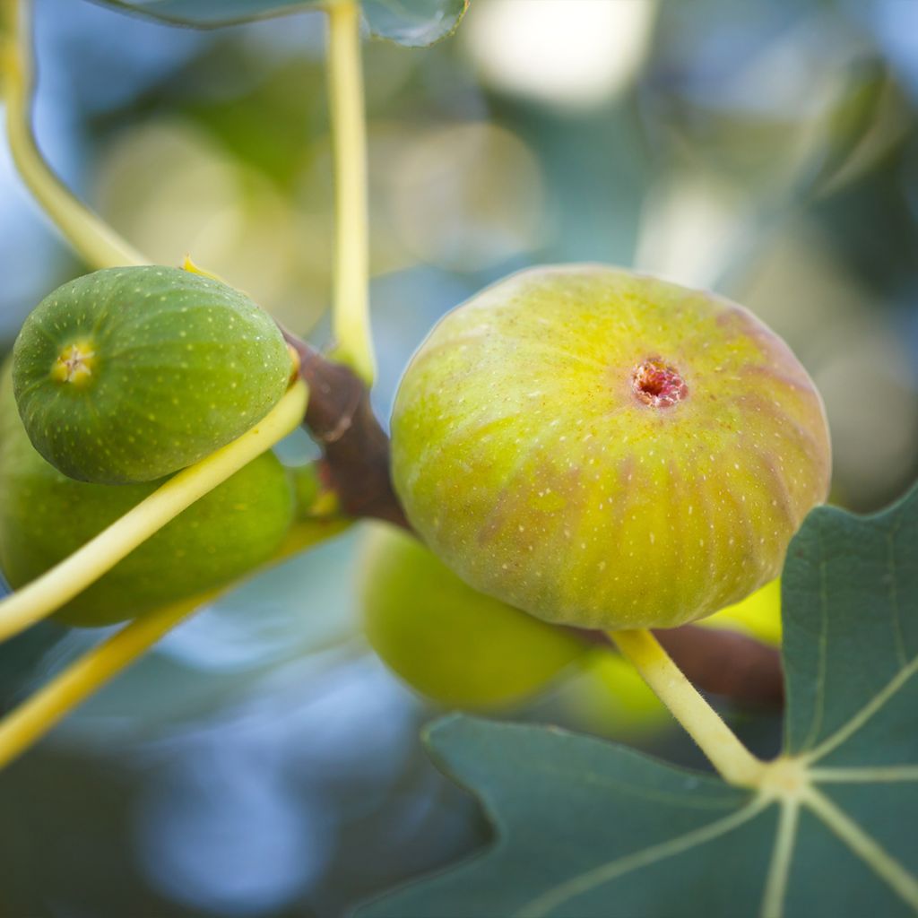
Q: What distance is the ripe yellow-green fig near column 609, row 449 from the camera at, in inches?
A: 7.2 inches
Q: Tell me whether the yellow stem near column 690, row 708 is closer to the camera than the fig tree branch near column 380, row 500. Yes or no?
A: yes
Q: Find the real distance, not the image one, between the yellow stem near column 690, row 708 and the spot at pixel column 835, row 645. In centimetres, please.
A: 1.8 centimetres
